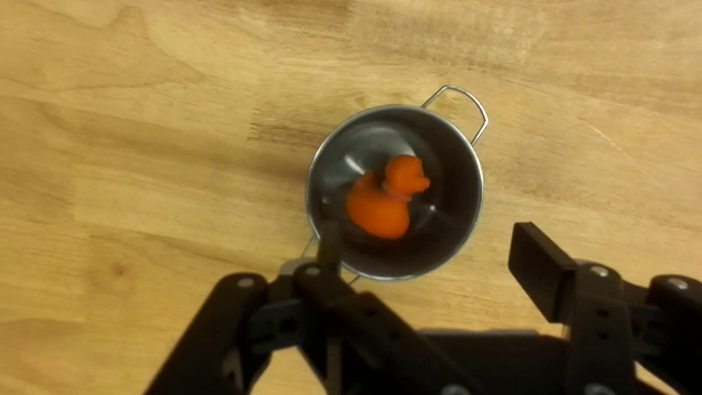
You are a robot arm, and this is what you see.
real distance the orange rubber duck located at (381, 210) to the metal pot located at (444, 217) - 0.04 m.
